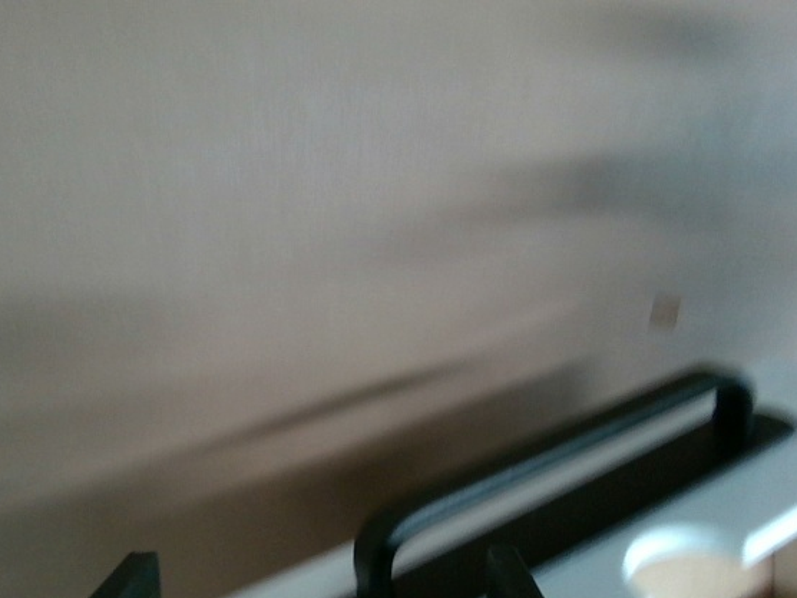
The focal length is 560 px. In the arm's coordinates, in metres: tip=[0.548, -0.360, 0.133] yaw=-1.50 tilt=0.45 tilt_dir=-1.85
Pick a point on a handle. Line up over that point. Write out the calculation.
Handle: at (412, 515)
Where the gripper would land: (229, 414)
Error right in the image ~ 0.025 m
Error up in the image ~ 0.012 m, after correcting for the viewing angle (in raw pixels, the point is below the landing spot)
Image right, in the arm's axes = (cos(yaw), sin(yaw)) = (cos(-1.50), sin(-1.50)) = (0.071, -0.997)
Image up, in the arm's axes = (-sin(yaw), cos(yaw)) = (0.997, 0.071)
Move = error right * image right + error up * image up = 0.025 * (0.071, -0.997) + 0.012 * (0.997, 0.071) = (0.014, -0.024) m
New position = tip + move = (0.548, -0.360) + (0.014, -0.024) = (0.562, -0.384) m
Length of the move = sqrt(0.014**2 + (-0.024)**2) = 0.028 m
Lined up already (within 0.02 m)? 0.028 >= 0.02, so no
